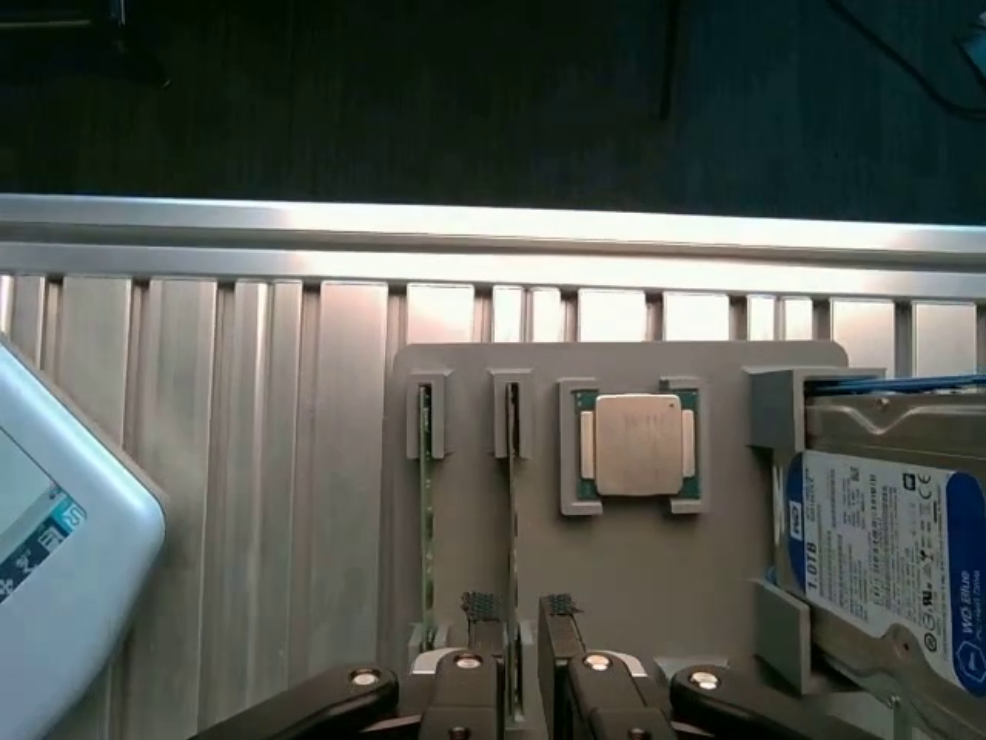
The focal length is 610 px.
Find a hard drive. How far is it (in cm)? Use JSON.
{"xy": [882, 543], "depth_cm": 19.4}
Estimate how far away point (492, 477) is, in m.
0.27
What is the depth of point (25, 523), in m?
0.24
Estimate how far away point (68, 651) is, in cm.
23.4
